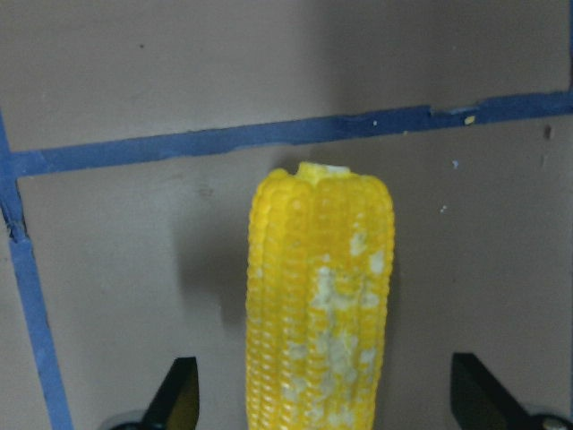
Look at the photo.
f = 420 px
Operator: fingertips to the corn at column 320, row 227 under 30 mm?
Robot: no
